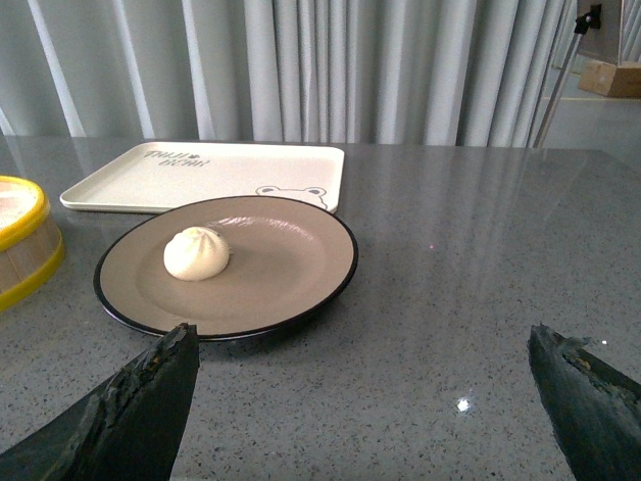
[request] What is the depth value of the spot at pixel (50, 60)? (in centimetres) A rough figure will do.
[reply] 74 centimetres
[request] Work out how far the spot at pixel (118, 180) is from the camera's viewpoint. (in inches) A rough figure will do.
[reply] 24 inches
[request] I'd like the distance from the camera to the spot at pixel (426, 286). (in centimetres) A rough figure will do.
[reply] 39 centimetres
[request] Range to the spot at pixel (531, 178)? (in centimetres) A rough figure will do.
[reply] 63 centimetres
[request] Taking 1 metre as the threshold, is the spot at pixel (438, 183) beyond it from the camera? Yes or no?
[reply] no
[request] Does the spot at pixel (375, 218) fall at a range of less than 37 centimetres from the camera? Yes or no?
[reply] no
